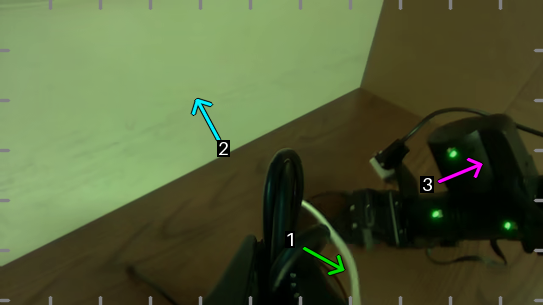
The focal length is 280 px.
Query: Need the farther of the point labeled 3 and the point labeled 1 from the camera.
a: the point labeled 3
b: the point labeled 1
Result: b
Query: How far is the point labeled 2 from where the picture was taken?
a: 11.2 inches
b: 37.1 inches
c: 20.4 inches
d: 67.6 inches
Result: c
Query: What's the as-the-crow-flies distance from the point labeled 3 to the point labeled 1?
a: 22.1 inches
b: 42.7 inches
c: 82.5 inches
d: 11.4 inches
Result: d
